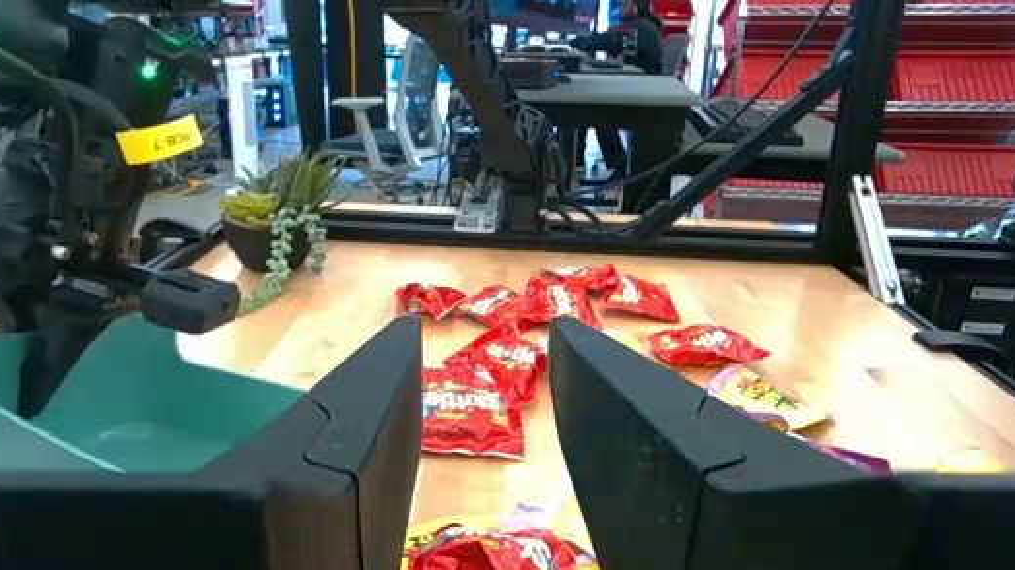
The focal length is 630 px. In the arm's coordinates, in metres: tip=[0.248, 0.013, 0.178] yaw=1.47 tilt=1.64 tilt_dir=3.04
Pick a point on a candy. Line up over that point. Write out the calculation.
Candy: pixel (472, 421)
Spot straight below the gripper: below the image
Offset right in the image ≈ 0.007 m
Offset up in the image ≈ 0.244 m
Image right, in the arm's axes = (cos(yaw), sin(yaw)) = (cos(1.47), sin(1.47)) = (0.101, 0.995)
Image up, in the arm's axes = (-sin(yaw), cos(yaw)) = (-0.995, 0.101)
Move = offset right * image right + offset up * image up = 0.007 * (0.101, 0.995) + 0.244 * (-0.995, 0.101) = (-0.242, 0.032) m
New position = tip + move = (0.248, 0.013) + (-0.242, 0.032) = (0.006, 0.045) m
Distance to move = sqrt((-0.242)^2 + 0.032^2) = 0.244 m
Lined up before moving (within 0.02 m)? 0.244 >= 0.02, so no
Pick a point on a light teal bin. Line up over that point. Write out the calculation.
Light teal bin: pixel (146, 411)
Spot straight below the gripper: below the image
Offset right in the image ≈ -0.198 m
Offset up in the image ≈ 0.245 m
Image right, in the arm's axes = (cos(yaw), sin(yaw)) = (cos(1.47), sin(1.47)) = (0.101, 0.995)
Image up, in the arm's axes = (-sin(yaw), cos(yaw)) = (-0.995, 0.101)
Move = offset right * image right + offset up * image up = -0.198 * (0.101, 0.995) + 0.245 * (-0.995, 0.101) = (-0.264, -0.172) m
New position = tip + move = (0.248, 0.013) + (-0.264, -0.172) = (-0.016, -0.159) m
Distance to move = sqrt((-0.264)^2 + (-0.172)^2) = 0.315 m
Lined up before moving (within 0.02 m)? 0.315 >= 0.02, so no
